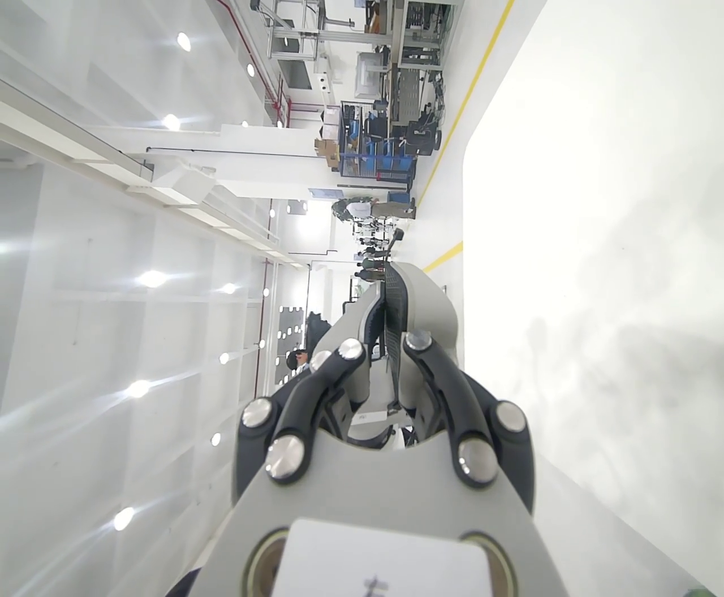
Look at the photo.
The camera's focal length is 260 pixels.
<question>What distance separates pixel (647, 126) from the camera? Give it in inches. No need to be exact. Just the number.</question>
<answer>8</answer>
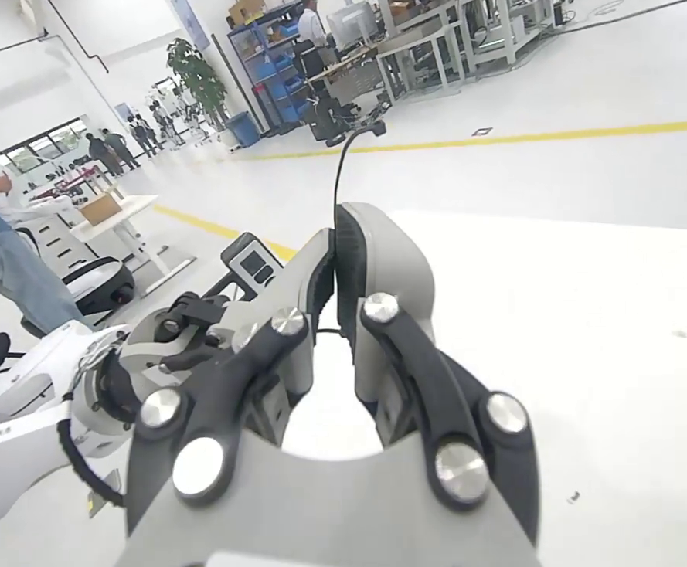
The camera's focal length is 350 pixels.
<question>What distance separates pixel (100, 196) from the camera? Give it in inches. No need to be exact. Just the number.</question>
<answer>99</answer>
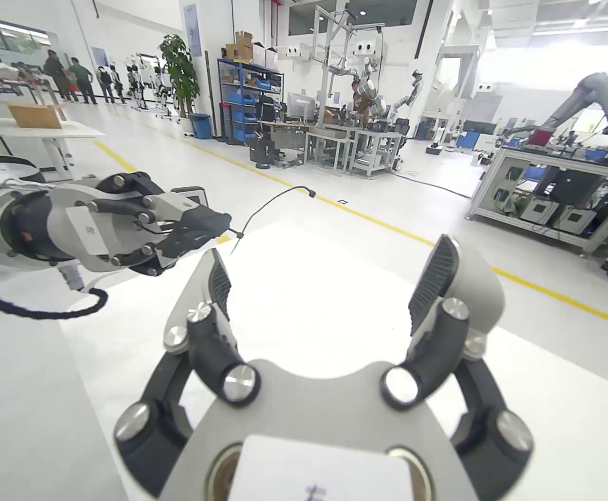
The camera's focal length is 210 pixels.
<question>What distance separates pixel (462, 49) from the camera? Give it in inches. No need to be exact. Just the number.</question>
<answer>194</answer>
